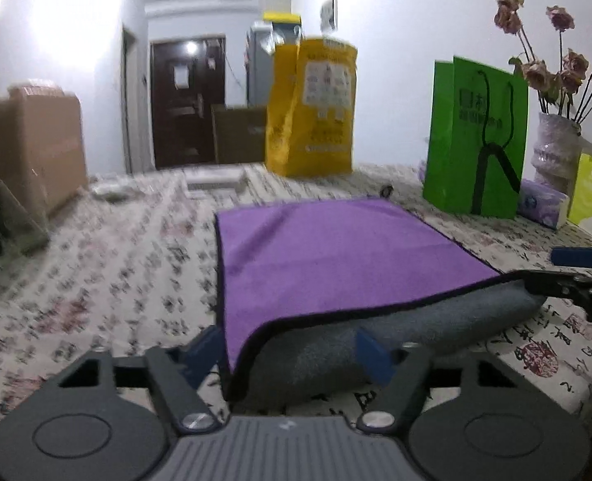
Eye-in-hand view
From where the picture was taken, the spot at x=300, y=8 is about 273 centimeters away.
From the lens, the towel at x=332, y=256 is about 31 centimeters away.
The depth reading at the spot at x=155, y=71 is 381 centimeters.
